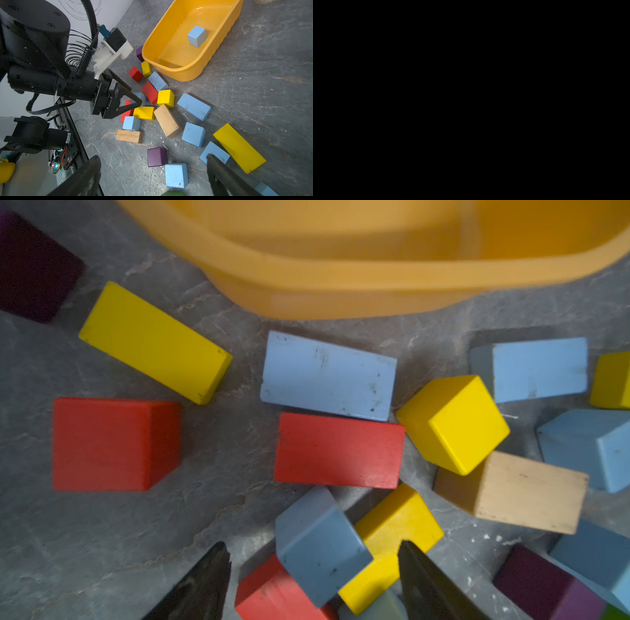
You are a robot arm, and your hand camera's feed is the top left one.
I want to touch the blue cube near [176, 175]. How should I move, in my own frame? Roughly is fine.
right by 4 cm / down by 9 cm / forward by 4 cm
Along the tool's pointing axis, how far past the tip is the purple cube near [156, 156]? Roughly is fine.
7 cm
